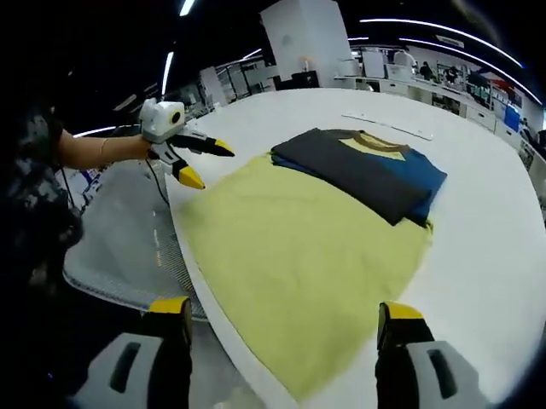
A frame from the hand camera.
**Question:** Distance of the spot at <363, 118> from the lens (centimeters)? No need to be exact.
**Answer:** 46

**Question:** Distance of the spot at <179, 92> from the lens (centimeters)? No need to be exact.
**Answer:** 410

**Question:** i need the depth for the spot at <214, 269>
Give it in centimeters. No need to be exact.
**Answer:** 21

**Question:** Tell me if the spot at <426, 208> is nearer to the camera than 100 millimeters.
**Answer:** No.

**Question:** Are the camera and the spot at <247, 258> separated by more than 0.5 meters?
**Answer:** No.

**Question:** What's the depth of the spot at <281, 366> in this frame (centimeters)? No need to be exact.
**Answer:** 12

